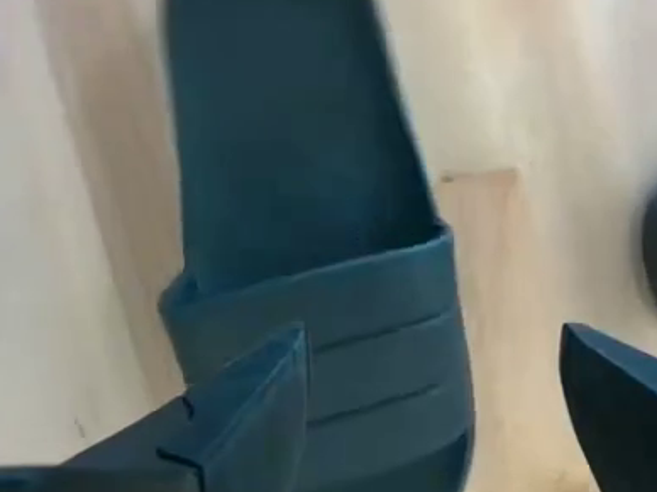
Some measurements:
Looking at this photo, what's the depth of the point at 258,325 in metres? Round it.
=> 0.16 m
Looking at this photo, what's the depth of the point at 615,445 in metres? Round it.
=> 0.08 m
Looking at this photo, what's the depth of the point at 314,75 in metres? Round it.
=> 0.21 m
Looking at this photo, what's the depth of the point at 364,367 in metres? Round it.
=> 0.17 m
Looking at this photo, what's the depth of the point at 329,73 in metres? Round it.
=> 0.21 m
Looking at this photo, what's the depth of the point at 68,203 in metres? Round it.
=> 0.22 m
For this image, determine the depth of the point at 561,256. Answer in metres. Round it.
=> 0.22 m
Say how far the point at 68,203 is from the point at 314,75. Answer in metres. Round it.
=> 0.10 m
